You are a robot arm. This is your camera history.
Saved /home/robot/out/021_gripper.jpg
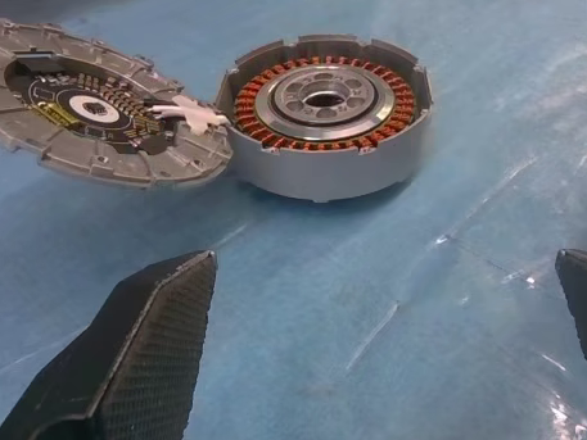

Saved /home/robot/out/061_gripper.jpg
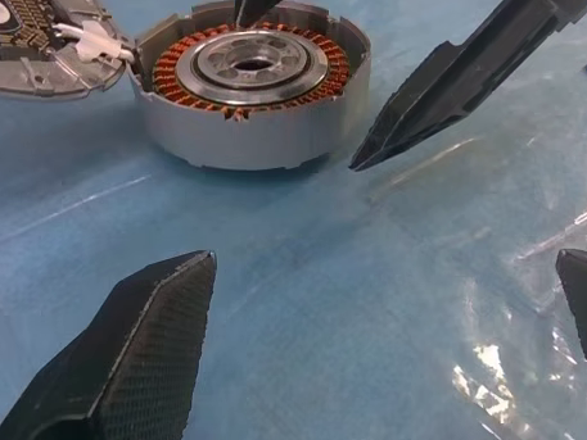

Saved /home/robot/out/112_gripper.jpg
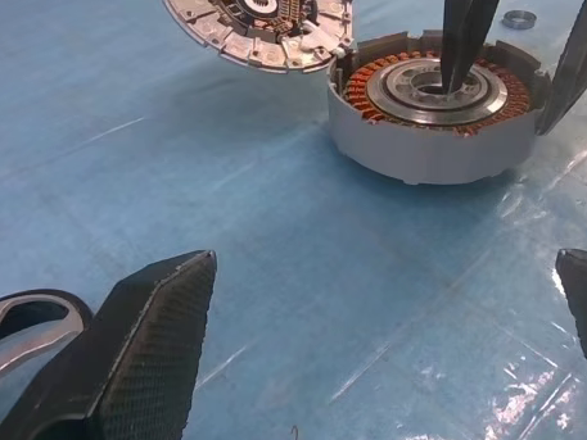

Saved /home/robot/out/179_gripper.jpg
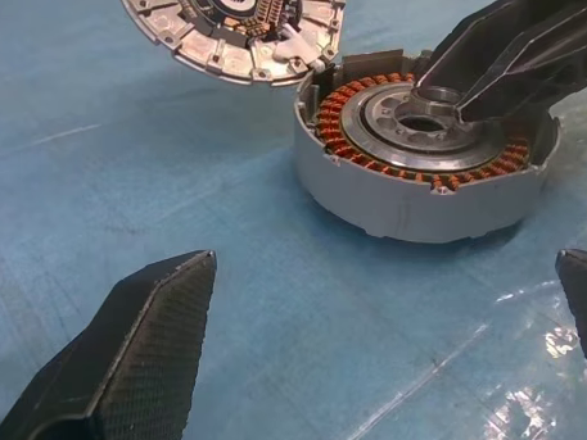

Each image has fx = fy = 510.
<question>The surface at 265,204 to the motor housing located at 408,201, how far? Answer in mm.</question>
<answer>My estimate is 62 mm.</answer>
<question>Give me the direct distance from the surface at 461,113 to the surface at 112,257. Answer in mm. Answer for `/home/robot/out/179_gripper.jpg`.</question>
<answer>Somewhere around 127 mm.</answer>
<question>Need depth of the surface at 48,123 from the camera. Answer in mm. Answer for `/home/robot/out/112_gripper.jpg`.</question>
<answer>It's 290 mm away.</answer>
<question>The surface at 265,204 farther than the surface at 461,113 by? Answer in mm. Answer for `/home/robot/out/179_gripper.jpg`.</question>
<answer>The surface at 265,204 is farther by 36 mm.</answer>
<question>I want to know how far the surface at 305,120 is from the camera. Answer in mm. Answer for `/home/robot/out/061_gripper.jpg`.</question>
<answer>That's 178 mm.</answer>
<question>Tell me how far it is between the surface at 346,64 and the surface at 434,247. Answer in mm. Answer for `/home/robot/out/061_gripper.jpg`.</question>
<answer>Around 85 mm, point to point.</answer>
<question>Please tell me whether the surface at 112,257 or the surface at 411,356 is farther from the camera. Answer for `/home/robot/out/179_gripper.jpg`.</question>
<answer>I'd go with the surface at 112,257.</answer>
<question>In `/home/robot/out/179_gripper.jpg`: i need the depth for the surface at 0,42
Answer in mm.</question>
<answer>Its depth is about 313 mm.</answer>
